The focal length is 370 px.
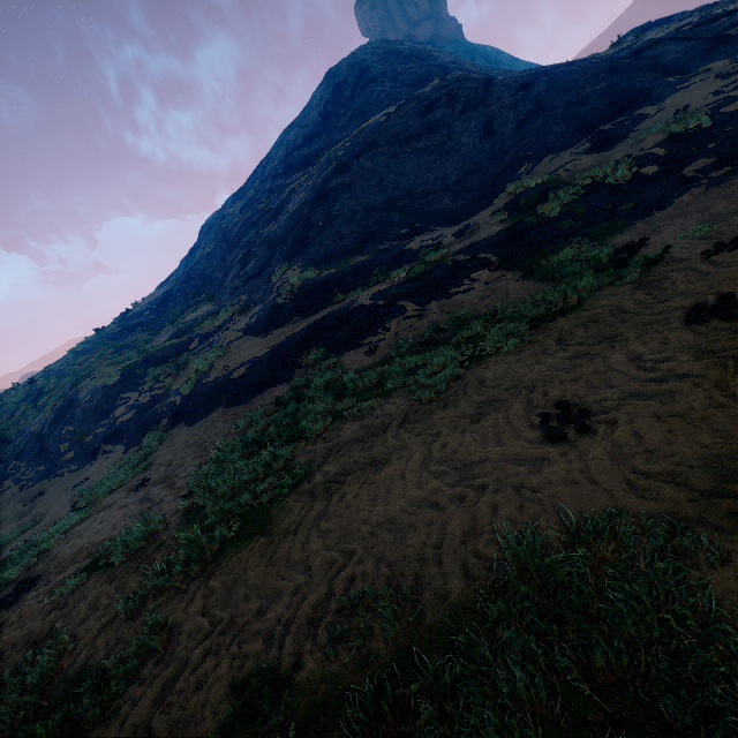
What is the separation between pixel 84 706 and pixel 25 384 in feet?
108

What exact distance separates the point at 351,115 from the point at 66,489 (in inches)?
1271

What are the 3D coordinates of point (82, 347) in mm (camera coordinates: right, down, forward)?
(-21841, -1626, 28125)

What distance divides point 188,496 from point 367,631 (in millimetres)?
5807

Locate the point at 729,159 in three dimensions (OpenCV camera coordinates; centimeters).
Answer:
(981, -570, 1005)

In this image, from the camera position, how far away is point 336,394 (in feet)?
30.0

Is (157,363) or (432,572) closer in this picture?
(432,572)

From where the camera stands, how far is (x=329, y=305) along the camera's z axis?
1450 cm

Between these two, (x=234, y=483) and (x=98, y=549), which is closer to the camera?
(x=234, y=483)

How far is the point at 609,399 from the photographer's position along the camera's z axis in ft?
12.7

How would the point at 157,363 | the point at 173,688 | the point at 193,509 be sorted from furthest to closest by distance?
the point at 157,363 > the point at 193,509 > the point at 173,688

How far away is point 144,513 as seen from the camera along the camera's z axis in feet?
22.8

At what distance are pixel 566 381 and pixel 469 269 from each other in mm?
7694

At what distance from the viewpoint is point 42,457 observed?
16750 mm

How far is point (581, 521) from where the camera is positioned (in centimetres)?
269

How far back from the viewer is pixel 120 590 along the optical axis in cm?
498

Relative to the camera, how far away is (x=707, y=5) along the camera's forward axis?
2278cm

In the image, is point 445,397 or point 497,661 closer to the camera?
point 497,661

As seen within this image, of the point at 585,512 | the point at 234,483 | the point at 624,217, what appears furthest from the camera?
the point at 624,217

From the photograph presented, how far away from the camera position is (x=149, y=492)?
887cm

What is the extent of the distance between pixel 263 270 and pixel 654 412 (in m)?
19.4

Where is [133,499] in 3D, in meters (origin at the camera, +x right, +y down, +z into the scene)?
(-5.70, 3.16, 8.91)

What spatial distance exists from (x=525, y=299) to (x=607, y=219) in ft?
15.2
